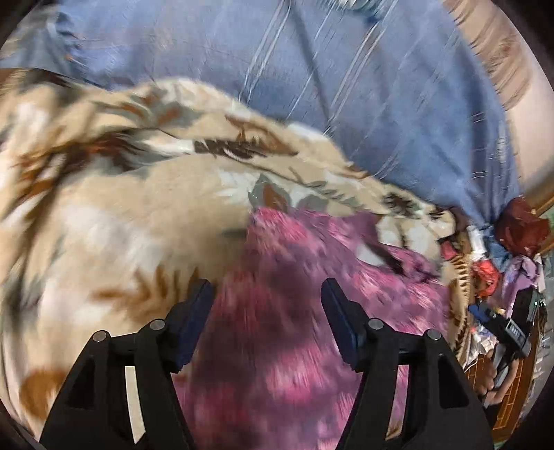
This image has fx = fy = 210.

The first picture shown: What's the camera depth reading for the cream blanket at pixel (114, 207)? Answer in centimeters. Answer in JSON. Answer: {"answer_cm": 13.4}
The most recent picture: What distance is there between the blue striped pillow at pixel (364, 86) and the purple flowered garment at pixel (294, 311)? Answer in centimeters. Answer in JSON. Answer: {"answer_cm": 32.3}
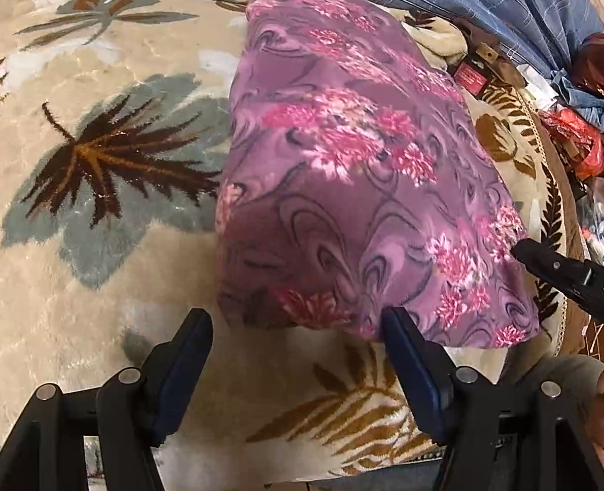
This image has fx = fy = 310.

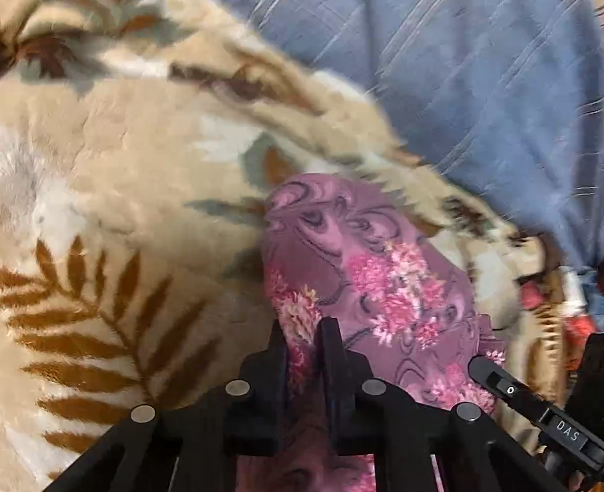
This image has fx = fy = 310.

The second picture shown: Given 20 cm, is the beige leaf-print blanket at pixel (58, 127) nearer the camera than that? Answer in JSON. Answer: {"answer": true}
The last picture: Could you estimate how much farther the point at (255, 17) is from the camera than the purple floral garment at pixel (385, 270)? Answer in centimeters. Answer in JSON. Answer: {"answer_cm": 8.9}
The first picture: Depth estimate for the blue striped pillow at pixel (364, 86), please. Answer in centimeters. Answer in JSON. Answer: {"answer_cm": 25.0}
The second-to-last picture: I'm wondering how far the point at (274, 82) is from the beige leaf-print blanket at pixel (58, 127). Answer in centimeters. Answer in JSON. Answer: {"answer_cm": 12.6}
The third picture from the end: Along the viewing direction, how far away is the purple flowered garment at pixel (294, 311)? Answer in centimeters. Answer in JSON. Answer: {"answer_cm": 16.3}
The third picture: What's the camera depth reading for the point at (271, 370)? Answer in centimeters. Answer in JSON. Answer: {"answer_cm": 8.7}
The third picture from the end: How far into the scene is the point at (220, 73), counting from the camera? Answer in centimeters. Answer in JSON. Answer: {"answer_cm": 23.0}
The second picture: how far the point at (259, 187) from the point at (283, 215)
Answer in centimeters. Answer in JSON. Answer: {"answer_cm": 1.5}
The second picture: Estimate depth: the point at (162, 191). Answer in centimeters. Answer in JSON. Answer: {"answer_cm": 14.7}
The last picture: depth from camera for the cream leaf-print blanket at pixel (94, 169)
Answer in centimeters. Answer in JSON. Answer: {"answer_cm": 13.5}
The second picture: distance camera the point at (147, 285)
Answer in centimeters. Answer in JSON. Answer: {"answer_cm": 13.1}
